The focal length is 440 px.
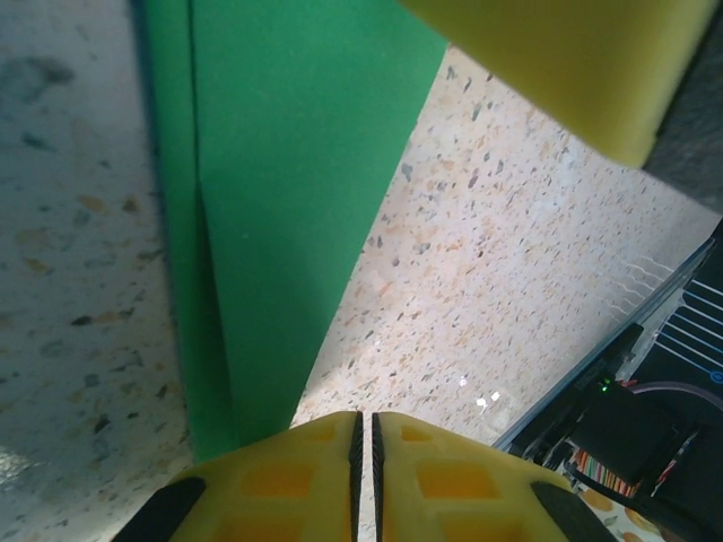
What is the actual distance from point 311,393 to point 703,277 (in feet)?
2.075

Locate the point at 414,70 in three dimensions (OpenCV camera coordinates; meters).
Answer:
(0.008, -0.031, 0.069)

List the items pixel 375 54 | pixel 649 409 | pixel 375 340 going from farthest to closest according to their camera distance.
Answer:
pixel 649 409
pixel 375 340
pixel 375 54

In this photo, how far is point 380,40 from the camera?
0.062 metres

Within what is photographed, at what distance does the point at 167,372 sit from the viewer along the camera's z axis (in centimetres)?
6.8

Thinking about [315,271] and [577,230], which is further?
[577,230]

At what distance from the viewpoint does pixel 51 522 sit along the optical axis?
0.068 m

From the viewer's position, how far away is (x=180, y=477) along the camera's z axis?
2.48 inches

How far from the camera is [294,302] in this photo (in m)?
0.078

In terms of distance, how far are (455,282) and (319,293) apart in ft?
0.164

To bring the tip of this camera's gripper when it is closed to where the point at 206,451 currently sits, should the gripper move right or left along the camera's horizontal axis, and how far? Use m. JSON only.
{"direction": "left", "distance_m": 0.031}

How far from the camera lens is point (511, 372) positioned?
207 mm

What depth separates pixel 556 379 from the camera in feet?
0.975

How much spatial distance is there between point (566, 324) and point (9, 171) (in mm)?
241

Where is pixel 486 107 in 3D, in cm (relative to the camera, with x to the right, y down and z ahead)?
(2.5, -3.3, 8.8)

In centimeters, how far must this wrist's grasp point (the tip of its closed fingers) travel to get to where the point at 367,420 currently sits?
3.4

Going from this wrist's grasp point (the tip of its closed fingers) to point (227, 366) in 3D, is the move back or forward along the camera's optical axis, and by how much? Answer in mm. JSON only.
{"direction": "back", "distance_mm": 19}

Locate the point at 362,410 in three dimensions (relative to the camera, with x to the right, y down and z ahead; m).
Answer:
(0.000, 0.039, 0.121)

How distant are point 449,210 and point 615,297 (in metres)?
0.239

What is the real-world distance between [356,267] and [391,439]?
0.032 meters

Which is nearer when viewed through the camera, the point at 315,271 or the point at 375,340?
the point at 315,271

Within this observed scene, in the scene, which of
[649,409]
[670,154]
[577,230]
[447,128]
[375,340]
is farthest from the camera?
[649,409]

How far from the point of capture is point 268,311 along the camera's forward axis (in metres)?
0.075

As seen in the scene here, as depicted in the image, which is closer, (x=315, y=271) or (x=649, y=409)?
(x=315, y=271)

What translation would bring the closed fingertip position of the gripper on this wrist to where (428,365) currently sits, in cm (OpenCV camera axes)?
(1.9, -0.5, 4.2)

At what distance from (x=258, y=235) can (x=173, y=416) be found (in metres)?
0.035

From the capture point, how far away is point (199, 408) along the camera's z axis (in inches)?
2.97
